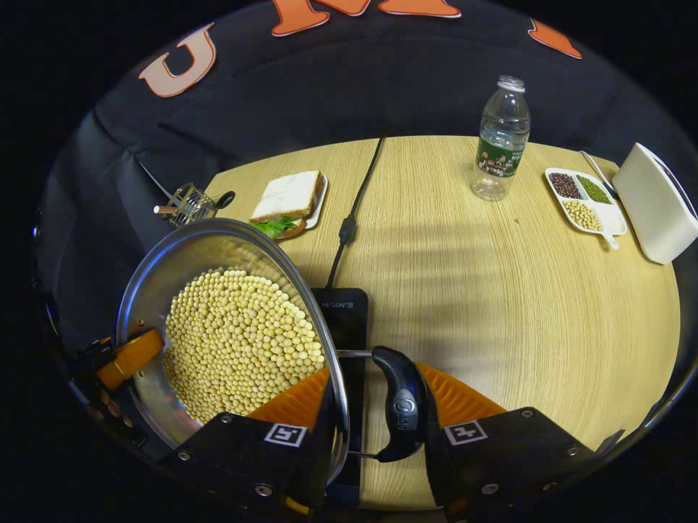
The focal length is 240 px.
The wooden table at pixel 487,290 or the spot at 447,239, farther from camera? spot at 447,239
Estimate how far from the lens the spot at 365,160 is. Answer in inches. A rough figure will do. 17
Camera-wise, the spot at 195,351 or the spot at 538,277, which is closer? spot at 195,351
Along the viewing direction, how far away is the spot at 471,367 (inches)? A rough figure will do. 8
what is distance of the spot at 419,210 to the camera
Answer in inches. A rough figure will do. 13
